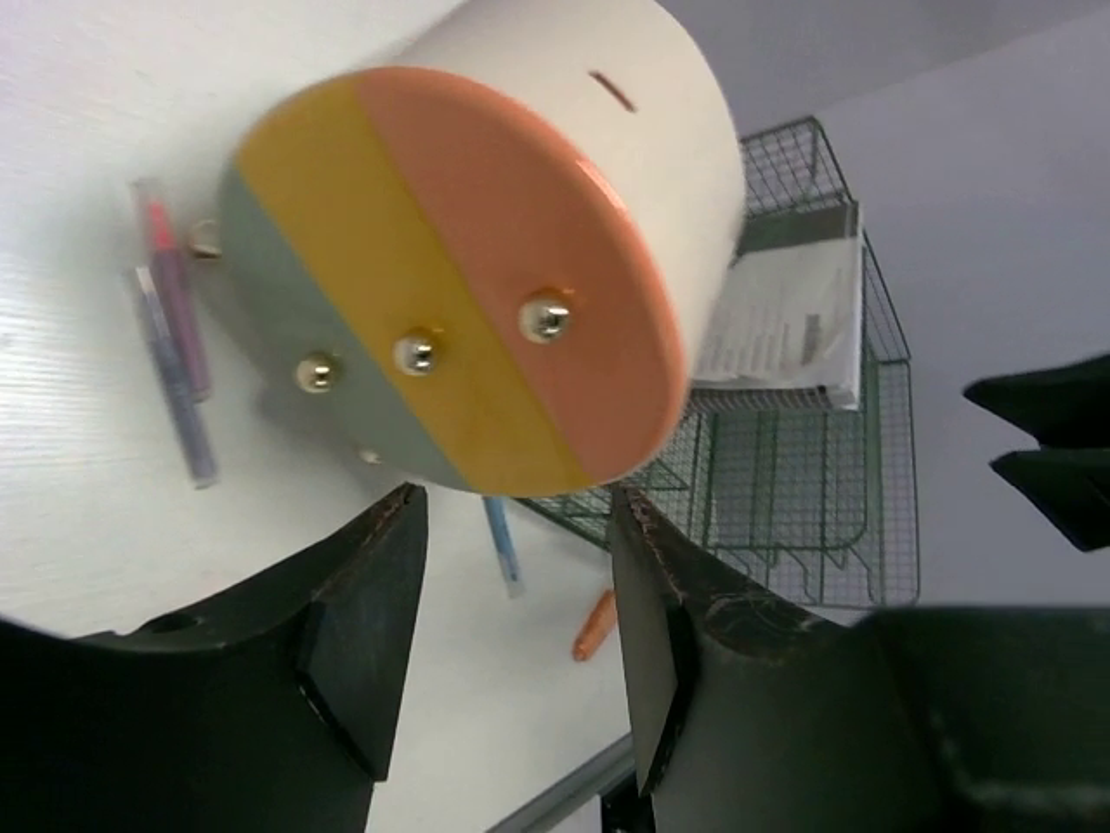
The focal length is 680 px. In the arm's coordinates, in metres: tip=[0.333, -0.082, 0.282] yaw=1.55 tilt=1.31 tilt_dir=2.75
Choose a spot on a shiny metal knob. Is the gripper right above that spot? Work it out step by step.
Shiny metal knob: pixel (545, 316)
Spot straight below the gripper: (41, 540)
Error right in the image ≈ 0.093 m
Error up in the image ≈ 0.088 m
Image right, in the arm's axes = (cos(yaw), sin(yaw)) = (cos(1.55), sin(1.55)) = (0.021, 1.000)
Image up, in the arm's axes = (-sin(yaw), cos(yaw)) = (-1.000, 0.021)
Move = error right × image right + error up × image up = 0.093 × (0.021, 1.000) + 0.088 × (-1.000, 0.021) = (-0.086, 0.095) m
New position = tip + move = (0.333, -0.082) + (-0.086, 0.095) = (0.247, 0.013) m
Distance to move = √((-0.086)² + 0.095²) = 0.128 m
Lined up (within 0.02 m)? 0.128 ≥ 0.02, so no
